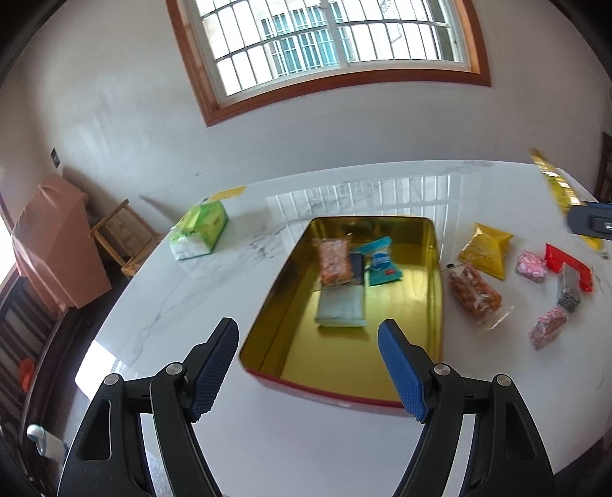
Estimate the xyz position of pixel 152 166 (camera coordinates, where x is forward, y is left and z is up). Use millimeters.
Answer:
(1214, 1010, 605)

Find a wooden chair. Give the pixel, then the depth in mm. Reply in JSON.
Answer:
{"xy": [122, 237], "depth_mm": 1282}

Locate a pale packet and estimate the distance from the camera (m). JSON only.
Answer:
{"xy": [342, 308], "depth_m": 0.250}

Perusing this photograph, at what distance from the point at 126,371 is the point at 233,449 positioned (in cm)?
23.7

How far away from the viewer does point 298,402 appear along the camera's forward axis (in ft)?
0.654

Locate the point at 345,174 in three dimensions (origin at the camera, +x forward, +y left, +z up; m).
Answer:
(0.570, -0.099, 0.214)

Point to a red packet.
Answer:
(557, 257)

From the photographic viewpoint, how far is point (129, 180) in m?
1.291

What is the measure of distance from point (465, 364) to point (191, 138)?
1455 millimetres

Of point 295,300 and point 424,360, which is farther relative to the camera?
point 295,300

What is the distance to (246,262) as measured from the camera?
39.3cm

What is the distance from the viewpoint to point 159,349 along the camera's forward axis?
287 millimetres

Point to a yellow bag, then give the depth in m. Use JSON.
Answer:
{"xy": [486, 250], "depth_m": 0.255}

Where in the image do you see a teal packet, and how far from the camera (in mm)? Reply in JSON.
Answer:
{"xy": [383, 264], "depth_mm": 282}

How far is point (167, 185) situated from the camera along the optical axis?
1.303 m

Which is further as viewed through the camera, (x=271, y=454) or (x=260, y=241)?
(x=260, y=241)

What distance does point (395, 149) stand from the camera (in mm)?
1028

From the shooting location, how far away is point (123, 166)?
3.999ft

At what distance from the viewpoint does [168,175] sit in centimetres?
125.2

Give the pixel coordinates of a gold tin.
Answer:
[434,268]

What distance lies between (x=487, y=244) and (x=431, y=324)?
0.153 meters

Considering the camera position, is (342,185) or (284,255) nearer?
(284,255)

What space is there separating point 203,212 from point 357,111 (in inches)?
35.09
